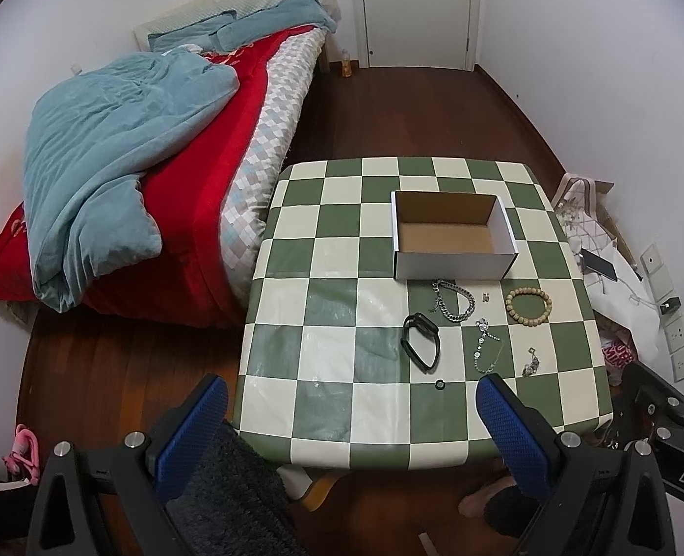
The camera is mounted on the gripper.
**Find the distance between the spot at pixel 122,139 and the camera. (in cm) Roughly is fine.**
Depth: 53 centimetres.

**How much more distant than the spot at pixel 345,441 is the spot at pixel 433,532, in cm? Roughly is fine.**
Around 21 centimetres, I think.

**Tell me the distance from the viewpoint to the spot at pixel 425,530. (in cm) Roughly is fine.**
Maybe 55 centimetres.

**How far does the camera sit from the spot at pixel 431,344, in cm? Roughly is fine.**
About 39 centimetres.

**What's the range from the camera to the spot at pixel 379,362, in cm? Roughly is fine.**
Looks like 39 centimetres.

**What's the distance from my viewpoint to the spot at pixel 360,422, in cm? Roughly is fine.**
About 35 centimetres from the camera.

